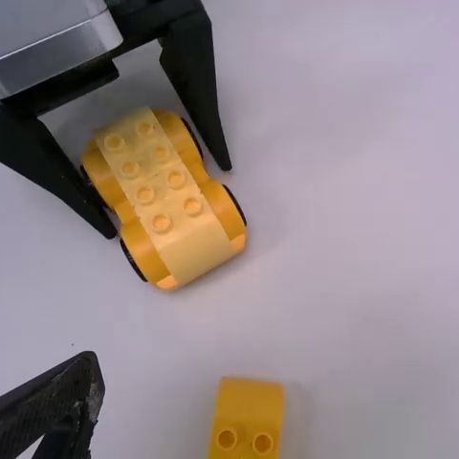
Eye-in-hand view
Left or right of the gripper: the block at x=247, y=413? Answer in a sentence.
To line up with the block at x=247, y=413, the gripper must shift left.
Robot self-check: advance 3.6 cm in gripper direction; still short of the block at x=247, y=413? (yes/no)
Yes.
